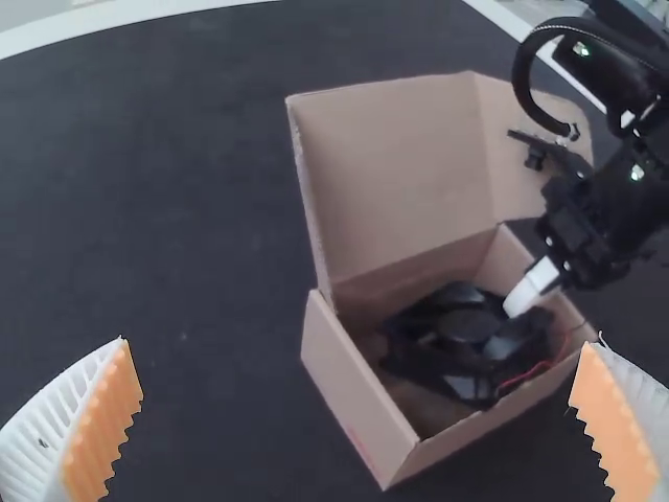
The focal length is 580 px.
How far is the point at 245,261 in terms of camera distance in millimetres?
503

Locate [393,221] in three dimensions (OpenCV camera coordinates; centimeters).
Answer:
(2.3, -2.8, 40.2)

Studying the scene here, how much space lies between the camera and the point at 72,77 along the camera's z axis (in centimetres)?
67.1

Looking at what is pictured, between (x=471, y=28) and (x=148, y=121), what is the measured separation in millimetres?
628

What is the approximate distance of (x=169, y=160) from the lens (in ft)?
1.898

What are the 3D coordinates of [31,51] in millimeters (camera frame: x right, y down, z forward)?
(-527, -336, 715)

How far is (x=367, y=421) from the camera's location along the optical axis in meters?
0.365

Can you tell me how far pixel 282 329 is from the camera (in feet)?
1.517

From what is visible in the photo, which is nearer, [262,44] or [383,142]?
[383,142]

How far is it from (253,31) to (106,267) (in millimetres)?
500

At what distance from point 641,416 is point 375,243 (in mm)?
310

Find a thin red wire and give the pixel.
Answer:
(528, 372)

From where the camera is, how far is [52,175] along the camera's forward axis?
0.536 m

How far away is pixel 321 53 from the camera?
0.788 m

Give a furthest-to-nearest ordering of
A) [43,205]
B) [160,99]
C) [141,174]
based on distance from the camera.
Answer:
[160,99] > [141,174] > [43,205]

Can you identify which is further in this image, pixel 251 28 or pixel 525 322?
pixel 251 28

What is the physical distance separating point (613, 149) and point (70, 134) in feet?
2.426

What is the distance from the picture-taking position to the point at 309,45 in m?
0.804
